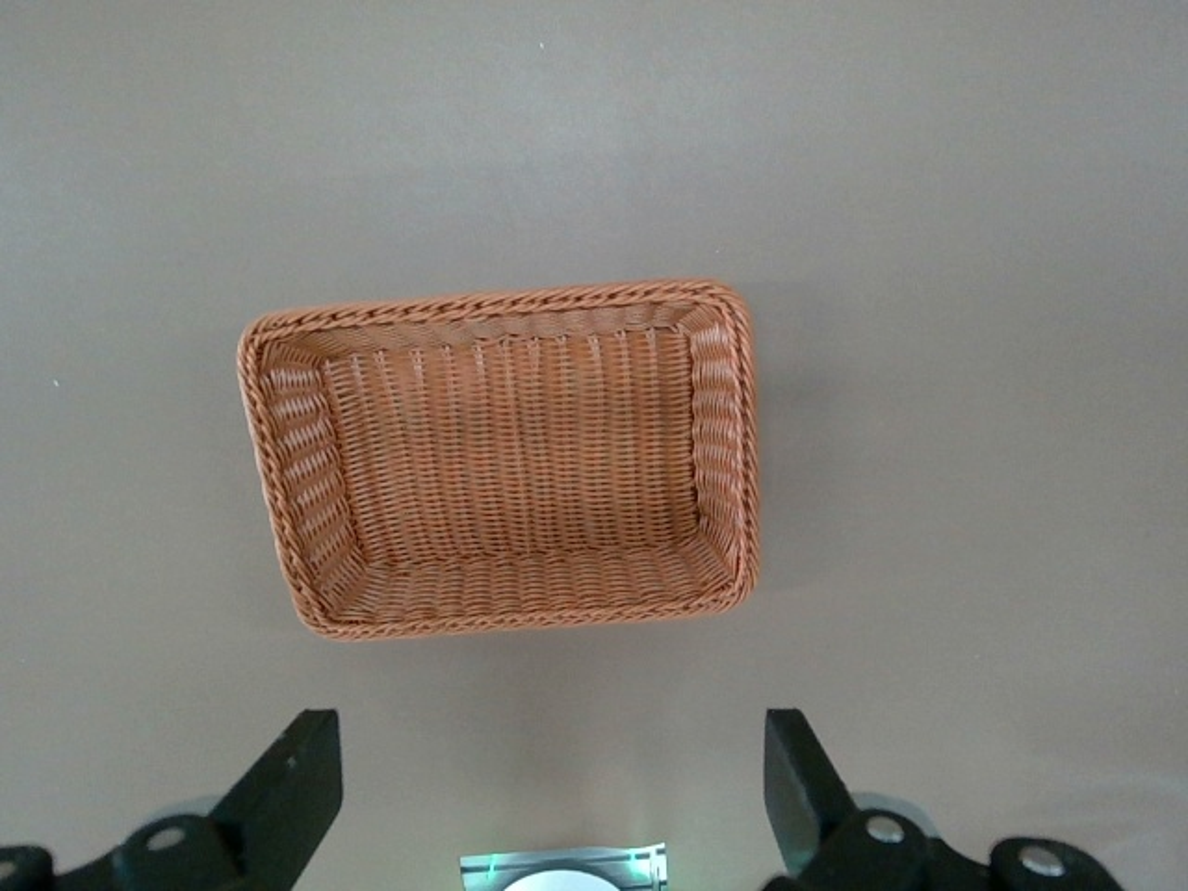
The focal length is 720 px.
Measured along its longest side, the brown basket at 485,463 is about 337 mm.
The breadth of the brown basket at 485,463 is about 237 mm.
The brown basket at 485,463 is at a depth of 555 mm.
